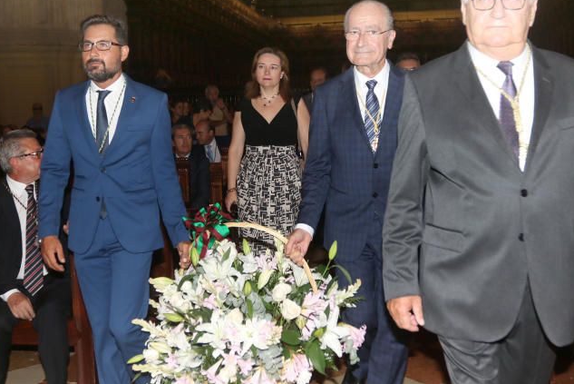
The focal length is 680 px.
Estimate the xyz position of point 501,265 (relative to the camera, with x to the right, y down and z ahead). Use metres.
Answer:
(0.63, 0.21, 2.01)

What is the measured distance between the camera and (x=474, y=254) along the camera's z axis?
203cm

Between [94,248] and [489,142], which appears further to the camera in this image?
[94,248]

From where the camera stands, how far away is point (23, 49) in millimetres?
11168

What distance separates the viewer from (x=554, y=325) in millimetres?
2027

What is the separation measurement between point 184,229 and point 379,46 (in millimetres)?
1232

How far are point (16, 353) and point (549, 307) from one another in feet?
12.9

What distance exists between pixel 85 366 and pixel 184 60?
45.6ft

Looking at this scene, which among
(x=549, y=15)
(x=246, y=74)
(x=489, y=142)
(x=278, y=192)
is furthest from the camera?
(x=246, y=74)

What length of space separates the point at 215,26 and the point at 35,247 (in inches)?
634

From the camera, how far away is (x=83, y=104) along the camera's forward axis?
3154mm

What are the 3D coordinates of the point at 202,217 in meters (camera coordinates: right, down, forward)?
(-0.37, 0.11, 2.98)

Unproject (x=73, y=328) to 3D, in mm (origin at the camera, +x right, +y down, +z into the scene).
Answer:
(-1159, 736, 3735)

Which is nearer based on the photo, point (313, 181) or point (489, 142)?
point (489, 142)

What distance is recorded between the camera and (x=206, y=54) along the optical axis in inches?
737

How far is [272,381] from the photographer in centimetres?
249

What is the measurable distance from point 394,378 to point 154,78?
11.4 meters

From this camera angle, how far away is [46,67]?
11297mm

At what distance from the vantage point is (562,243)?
2.02 m

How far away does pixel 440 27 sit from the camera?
85.9 feet

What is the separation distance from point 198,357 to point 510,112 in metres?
1.38

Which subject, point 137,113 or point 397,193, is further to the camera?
point 137,113

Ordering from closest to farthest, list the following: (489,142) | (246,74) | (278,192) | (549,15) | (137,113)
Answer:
(489,142) < (137,113) < (278,192) < (549,15) < (246,74)
